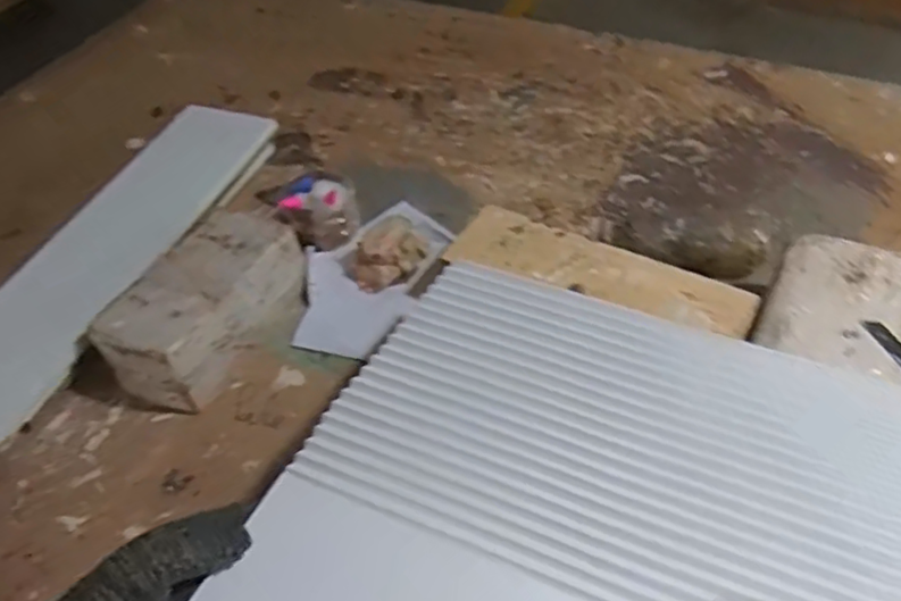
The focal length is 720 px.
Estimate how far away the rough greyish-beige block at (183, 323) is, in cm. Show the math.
Edge pixels: (120, 386), (291, 228)
Physical size ~ 26.2 cm
Size in pixels = sqrt((291 - 120)**2 + (386 - 228)**2) = 233 px
Depth = focal length * physical size / size in pixels = 720 * 26.2 / 233 = 81.0 cm
